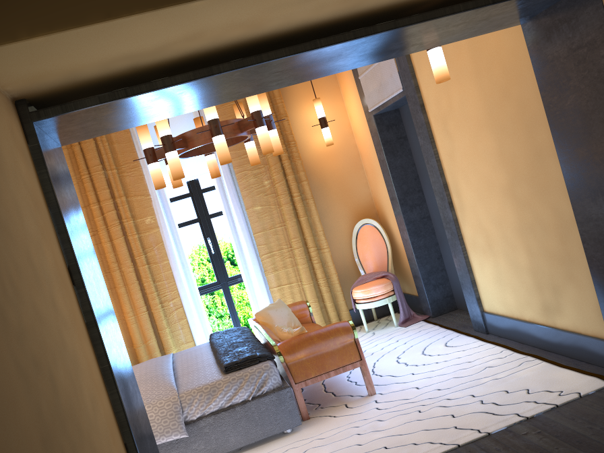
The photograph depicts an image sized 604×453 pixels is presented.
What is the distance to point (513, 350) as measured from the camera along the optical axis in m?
4.53

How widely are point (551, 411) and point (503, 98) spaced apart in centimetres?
197

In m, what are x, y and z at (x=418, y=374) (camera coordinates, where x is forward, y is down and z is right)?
(4.60, 1.14, 0.90)

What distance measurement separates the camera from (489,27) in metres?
3.06

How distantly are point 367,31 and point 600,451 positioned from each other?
2.23 meters

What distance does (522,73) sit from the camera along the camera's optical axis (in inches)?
146

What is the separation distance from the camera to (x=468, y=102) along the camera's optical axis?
4390mm

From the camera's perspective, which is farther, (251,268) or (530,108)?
(251,268)

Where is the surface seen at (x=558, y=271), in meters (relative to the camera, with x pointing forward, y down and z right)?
(3.95, 0.29, 1.68)

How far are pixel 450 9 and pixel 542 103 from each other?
4.50 ft

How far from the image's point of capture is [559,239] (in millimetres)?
3845

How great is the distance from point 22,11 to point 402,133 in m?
4.85

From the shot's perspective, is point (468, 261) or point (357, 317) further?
point (357, 317)

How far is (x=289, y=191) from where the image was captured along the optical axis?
655cm

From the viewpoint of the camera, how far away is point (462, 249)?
200 inches

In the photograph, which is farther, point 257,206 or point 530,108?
point 257,206

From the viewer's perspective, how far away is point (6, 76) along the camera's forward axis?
1.88 m

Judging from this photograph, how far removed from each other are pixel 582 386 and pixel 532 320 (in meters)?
0.90

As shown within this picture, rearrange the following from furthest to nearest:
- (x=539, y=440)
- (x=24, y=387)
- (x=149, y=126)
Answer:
(x=149, y=126)
(x=539, y=440)
(x=24, y=387)

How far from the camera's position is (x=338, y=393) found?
4.71 metres

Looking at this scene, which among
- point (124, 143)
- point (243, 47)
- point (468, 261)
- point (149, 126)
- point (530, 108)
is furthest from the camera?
point (149, 126)

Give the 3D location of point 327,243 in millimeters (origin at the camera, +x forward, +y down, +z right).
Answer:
(6780, 195, 293)

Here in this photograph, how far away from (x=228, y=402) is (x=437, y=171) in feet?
8.37
